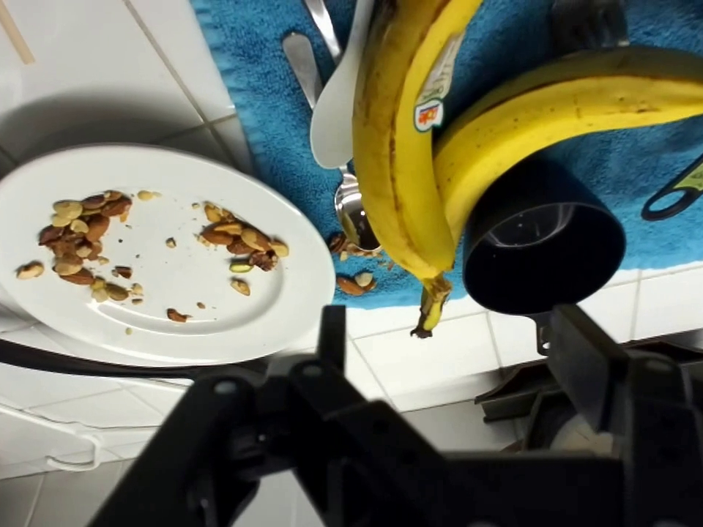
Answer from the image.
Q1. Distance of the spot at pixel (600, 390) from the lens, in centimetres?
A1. ~13.5 centimetres.

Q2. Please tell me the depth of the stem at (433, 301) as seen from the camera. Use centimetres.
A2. ~27.7 centimetres.

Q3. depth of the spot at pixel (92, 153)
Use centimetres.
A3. ~26.1 centimetres.

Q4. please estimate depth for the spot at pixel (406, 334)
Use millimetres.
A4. ~434 millimetres.

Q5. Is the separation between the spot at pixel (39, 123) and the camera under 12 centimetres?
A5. No.

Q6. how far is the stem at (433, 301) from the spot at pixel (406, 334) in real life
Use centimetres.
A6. ~16.2 centimetres.

